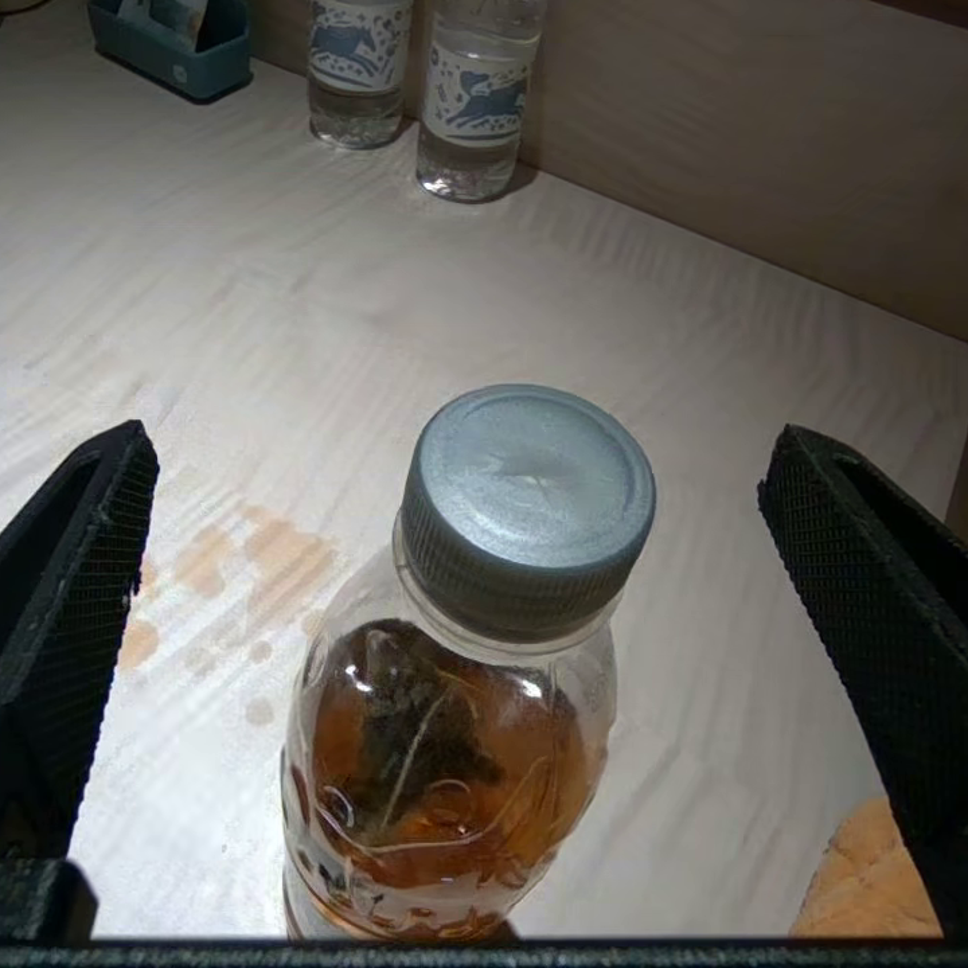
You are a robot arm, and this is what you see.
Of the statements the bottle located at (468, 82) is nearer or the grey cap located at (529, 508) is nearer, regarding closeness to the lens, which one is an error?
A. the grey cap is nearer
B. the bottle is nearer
B
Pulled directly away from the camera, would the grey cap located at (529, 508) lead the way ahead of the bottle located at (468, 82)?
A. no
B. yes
A
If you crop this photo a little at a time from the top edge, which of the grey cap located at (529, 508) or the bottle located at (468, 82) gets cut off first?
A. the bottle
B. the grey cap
A
